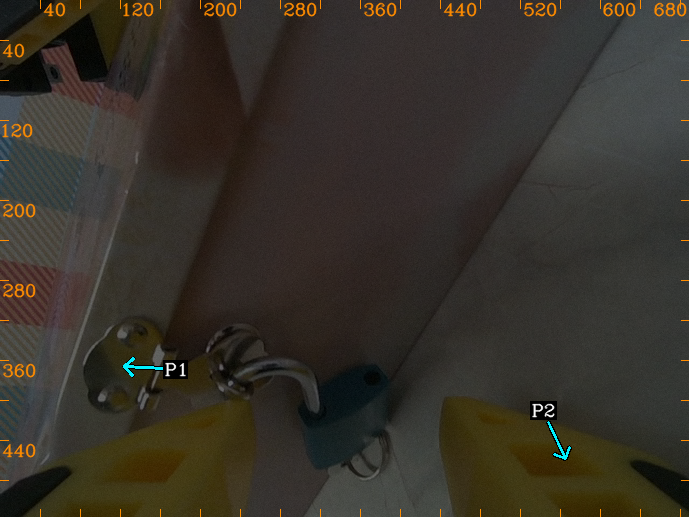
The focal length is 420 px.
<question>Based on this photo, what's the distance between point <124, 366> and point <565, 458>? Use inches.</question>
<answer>3.2 inches.</answer>
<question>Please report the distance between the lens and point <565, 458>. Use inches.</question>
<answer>2.7 inches.</answer>
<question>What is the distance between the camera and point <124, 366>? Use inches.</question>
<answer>3.3 inches.</answer>
